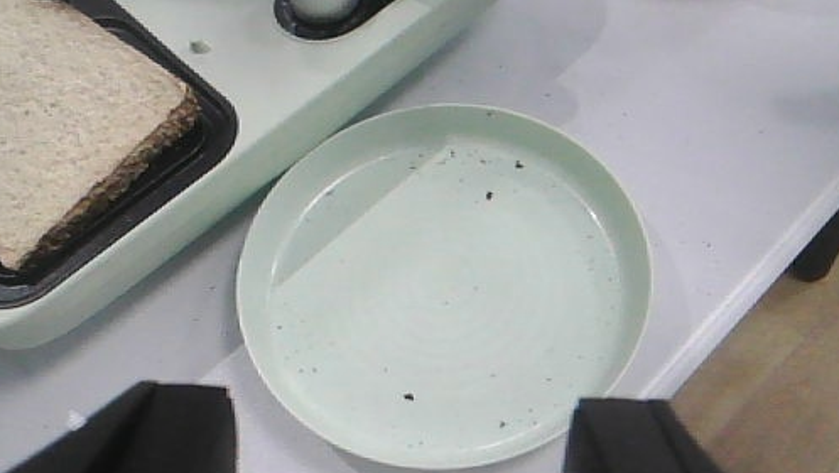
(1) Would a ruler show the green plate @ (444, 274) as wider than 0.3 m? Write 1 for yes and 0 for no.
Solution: 0
